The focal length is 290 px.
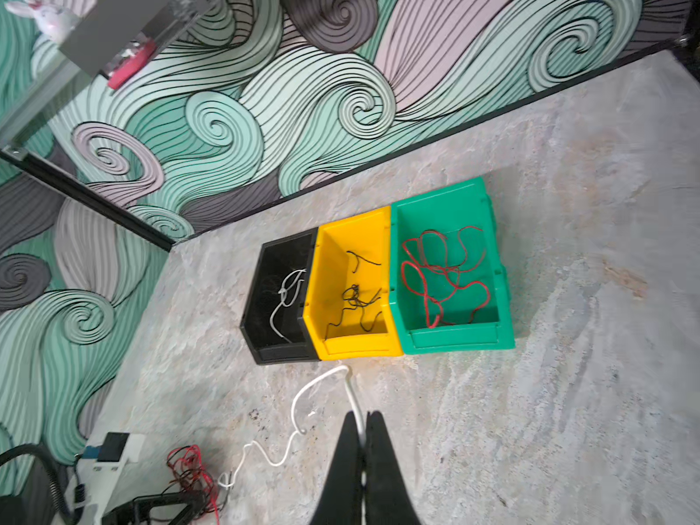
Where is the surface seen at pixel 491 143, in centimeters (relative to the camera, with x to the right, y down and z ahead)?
(23.1, -18.0, 46.4)

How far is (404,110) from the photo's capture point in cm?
54.6

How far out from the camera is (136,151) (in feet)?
2.224

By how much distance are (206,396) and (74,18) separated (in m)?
0.520

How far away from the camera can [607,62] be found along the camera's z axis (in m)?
0.444

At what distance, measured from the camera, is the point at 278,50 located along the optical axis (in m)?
0.485

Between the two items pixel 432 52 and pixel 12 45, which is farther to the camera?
pixel 12 45

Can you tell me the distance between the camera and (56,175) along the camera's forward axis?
28.94 inches

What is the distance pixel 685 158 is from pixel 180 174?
89.0cm

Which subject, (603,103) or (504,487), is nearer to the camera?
(504,487)

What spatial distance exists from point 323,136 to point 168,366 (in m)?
0.551

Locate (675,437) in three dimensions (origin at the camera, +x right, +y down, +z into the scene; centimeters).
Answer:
(26.6, 13.4, 22.9)

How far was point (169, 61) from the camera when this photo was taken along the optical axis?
51.5 centimetres

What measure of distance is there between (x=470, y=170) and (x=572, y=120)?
148mm

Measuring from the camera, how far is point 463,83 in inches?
19.50

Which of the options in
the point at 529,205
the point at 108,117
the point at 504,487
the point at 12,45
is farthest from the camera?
the point at 108,117

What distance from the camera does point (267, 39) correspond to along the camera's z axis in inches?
18.66
